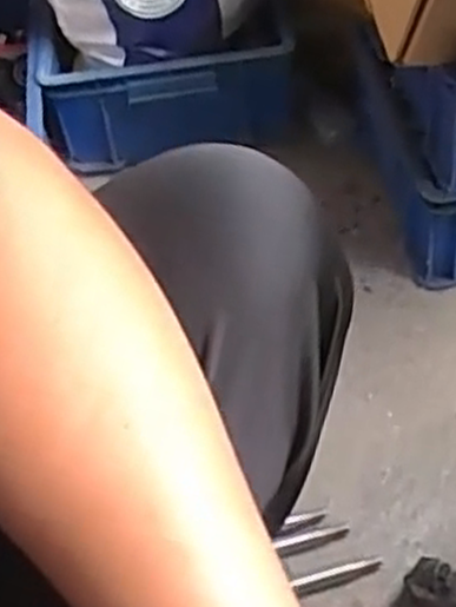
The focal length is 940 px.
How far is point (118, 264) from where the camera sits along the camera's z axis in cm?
36.5

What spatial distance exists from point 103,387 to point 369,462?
0.580 m

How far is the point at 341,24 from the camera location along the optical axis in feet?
3.419

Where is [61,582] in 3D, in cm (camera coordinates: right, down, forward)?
(-5.6, 9.5, 34.5)

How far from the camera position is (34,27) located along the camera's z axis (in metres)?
1.089

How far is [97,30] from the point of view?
1020 mm

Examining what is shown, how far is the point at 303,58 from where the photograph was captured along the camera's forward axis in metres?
1.107

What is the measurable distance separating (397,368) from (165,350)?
0.608 m

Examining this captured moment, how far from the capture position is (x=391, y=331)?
3.142 ft

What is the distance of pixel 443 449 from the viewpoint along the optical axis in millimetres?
871

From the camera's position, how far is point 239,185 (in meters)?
0.435

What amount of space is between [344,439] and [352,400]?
41 mm

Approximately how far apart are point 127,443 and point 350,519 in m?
0.555

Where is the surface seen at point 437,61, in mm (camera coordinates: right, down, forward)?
(178, -204, 774)

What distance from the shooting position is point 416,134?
0.943m

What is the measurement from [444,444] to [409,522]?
0.271ft

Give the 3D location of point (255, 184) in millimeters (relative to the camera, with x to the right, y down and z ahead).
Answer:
(13, -55, 435)
